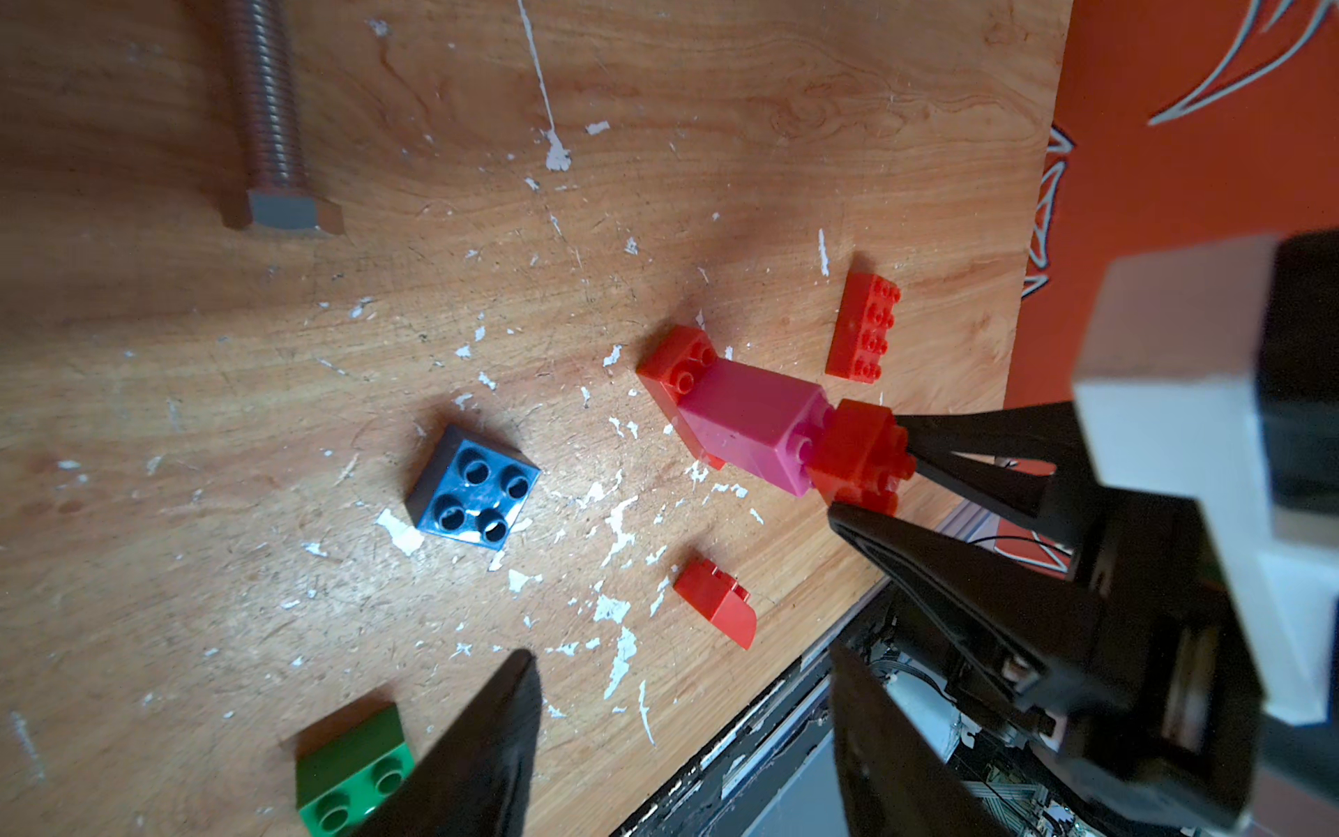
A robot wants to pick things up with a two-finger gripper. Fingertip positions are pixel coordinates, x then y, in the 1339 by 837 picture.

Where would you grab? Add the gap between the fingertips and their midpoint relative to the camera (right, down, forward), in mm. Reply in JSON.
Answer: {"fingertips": [[852, 395], [868, 255]], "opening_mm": 89, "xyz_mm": [126, -50, 321]}

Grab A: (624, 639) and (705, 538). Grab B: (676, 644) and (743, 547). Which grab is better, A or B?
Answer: B

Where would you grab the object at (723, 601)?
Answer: [[689, 630], [734, 559]]

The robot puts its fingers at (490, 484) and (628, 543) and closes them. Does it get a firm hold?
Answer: No

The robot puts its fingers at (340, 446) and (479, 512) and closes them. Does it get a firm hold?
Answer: No

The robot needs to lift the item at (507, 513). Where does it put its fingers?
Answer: [[397, 454], [530, 505]]

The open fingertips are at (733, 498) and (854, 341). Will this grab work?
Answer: Yes

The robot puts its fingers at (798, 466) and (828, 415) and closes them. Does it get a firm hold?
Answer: No

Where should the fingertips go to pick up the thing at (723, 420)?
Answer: [[771, 512], [852, 373]]

